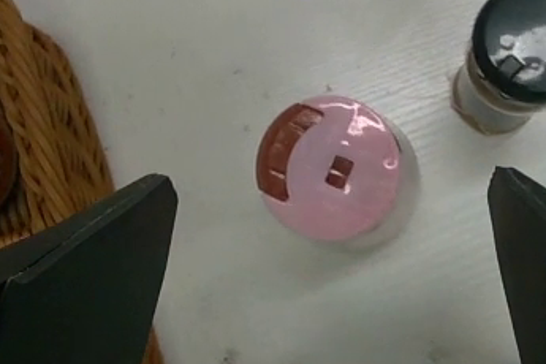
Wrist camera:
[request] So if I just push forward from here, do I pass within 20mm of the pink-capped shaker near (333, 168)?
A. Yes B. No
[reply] B
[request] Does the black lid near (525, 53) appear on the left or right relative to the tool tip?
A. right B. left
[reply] A
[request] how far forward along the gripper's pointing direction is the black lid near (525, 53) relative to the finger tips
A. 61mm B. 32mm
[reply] A
